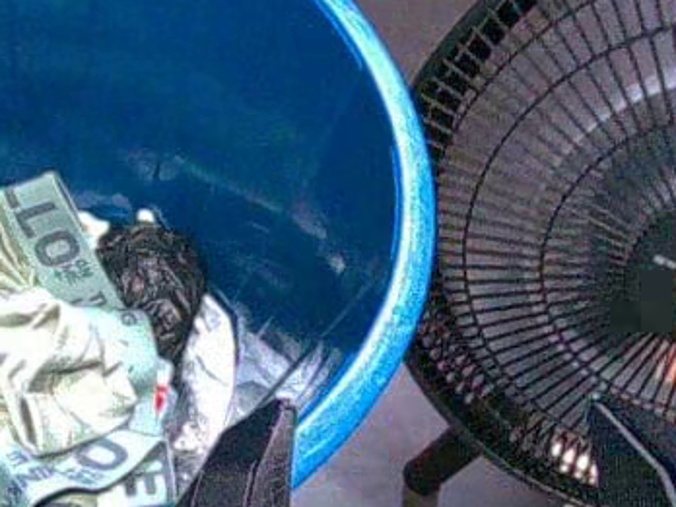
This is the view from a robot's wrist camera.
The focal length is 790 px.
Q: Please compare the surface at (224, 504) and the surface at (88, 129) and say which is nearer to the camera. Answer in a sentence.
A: Of the two, the surface at (224, 504) and the surface at (88, 129), the one nearest the camera is the surface at (224, 504).
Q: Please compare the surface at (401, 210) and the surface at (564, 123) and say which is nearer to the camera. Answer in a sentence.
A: Of the two, the surface at (401, 210) and the surface at (564, 123), the one nearest the camera is the surface at (401, 210).
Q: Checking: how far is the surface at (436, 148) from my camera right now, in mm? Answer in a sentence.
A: The depth at the surface at (436, 148) is 374 millimetres.
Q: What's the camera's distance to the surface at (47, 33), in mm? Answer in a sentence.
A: Measured from the camera, the surface at (47, 33) is 368 millimetres away.
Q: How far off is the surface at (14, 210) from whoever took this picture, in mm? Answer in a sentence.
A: The range from the camera to the surface at (14, 210) is 410 millimetres.
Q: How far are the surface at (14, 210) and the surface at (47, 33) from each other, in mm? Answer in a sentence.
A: As the crow flies, the surface at (14, 210) to the surface at (47, 33) is 94 millimetres.
